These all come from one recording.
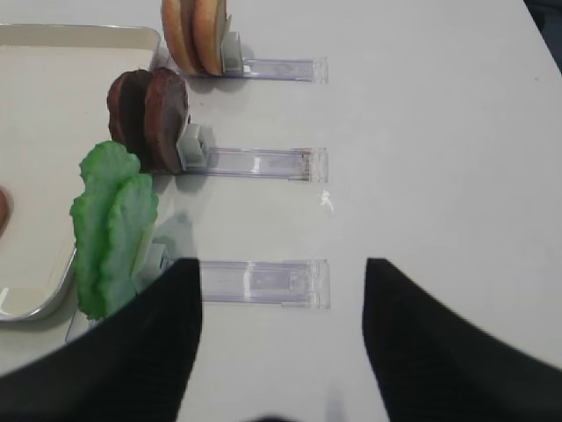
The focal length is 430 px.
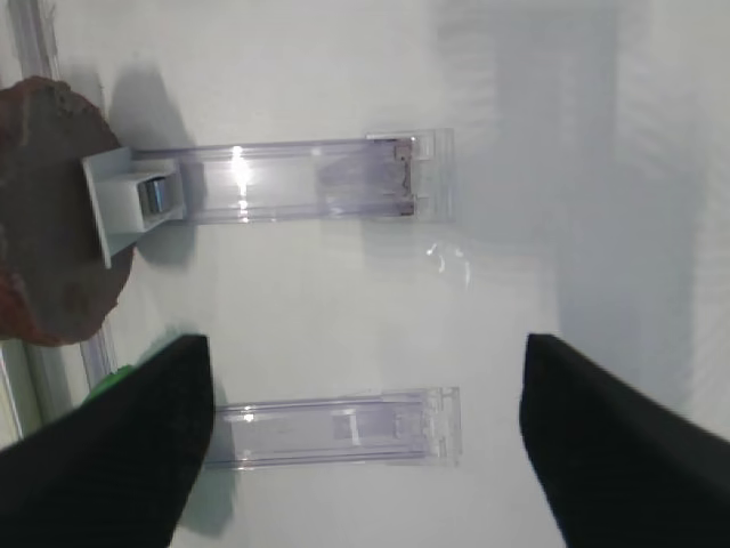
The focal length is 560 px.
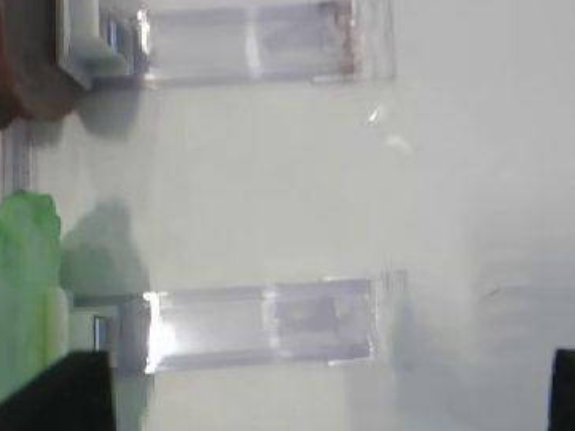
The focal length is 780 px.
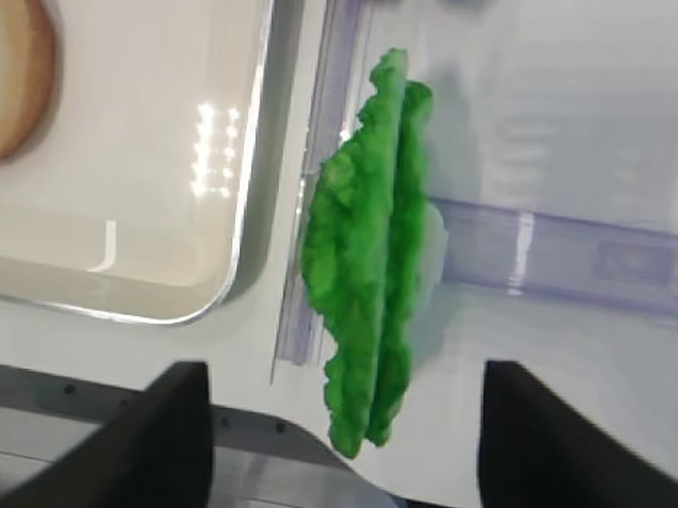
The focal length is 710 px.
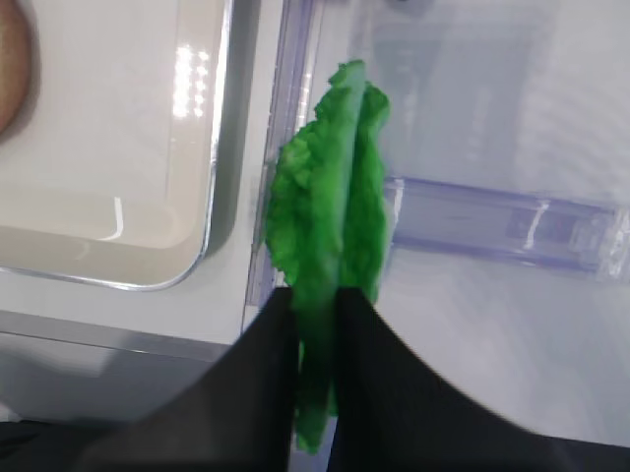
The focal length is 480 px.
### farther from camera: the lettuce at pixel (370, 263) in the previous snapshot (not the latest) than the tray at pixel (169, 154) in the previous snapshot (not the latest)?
no

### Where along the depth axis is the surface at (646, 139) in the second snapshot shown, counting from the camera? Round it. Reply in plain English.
Seen from the camera, the surface at (646, 139) in the second snapshot shown lies at a depth of 9 inches.

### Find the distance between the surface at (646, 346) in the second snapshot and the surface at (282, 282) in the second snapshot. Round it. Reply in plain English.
The distance separating the surface at (646, 346) in the second snapshot and the surface at (282, 282) in the second snapshot is roughly 7 inches.

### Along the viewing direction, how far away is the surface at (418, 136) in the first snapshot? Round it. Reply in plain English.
The surface at (418, 136) in the first snapshot is at a depth of 17 inches.

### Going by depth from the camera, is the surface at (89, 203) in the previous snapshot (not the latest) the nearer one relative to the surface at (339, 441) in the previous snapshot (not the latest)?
no

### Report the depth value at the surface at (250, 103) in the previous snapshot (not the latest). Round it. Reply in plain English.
The surface at (250, 103) in the previous snapshot (not the latest) has a depth from the camera of 11 inches.

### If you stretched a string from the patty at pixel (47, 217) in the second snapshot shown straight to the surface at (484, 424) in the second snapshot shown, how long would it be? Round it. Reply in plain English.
The Euclidean distance from the patty at pixel (47, 217) in the second snapshot shown to the surface at (484, 424) in the second snapshot shown measures 8 inches.

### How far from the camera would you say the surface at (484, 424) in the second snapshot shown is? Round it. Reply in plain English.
The estimated depth of the surface at (484, 424) in the second snapshot shown from the camera is 11 inches.

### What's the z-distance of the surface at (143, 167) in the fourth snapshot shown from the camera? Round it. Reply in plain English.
From the lens, the surface at (143, 167) in the fourth snapshot shown is about 11 inches away.

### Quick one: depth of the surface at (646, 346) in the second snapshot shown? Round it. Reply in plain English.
From the lens, the surface at (646, 346) in the second snapshot shown is about 10 inches away.

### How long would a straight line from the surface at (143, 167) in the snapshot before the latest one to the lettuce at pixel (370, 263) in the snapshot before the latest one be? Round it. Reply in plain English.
distance from the surface at (143, 167) in the snapshot before the latest one to the lettuce at pixel (370, 263) in the snapshot before the latest one is roughly 6 inches

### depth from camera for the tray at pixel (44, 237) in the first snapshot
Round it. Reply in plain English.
Along the camera's viewing axis, the tray at pixel (44, 237) in the first snapshot is 15 inches out.

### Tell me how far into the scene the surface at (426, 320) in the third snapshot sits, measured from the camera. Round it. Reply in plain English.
The distance between the lens and the surface at (426, 320) in the third snapshot is 13 inches.

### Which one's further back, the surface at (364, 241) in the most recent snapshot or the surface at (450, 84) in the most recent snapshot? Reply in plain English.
Comparing the surface at (450, 84) in the most recent snapshot and the surface at (364, 241) in the most recent snapshot, the more distant object is the surface at (450, 84) in the most recent snapshot.

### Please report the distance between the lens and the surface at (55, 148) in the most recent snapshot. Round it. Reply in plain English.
Looking through the camera, the surface at (55, 148) in the most recent snapshot is about 9 inches away.

